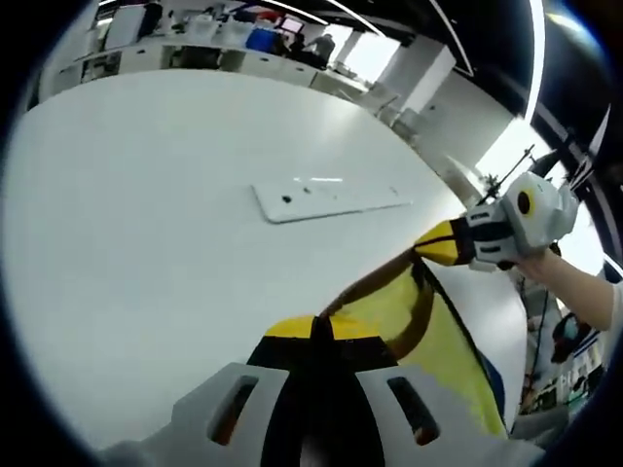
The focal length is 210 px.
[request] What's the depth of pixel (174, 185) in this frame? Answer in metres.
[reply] 0.16 metres
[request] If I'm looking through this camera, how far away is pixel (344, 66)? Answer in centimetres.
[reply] 348 centimetres
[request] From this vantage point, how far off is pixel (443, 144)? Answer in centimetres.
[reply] 383 centimetres
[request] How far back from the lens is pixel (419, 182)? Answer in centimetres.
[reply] 49 centimetres
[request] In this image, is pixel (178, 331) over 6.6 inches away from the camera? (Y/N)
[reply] N
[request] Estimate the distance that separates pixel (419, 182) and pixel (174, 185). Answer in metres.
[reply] 0.53 metres
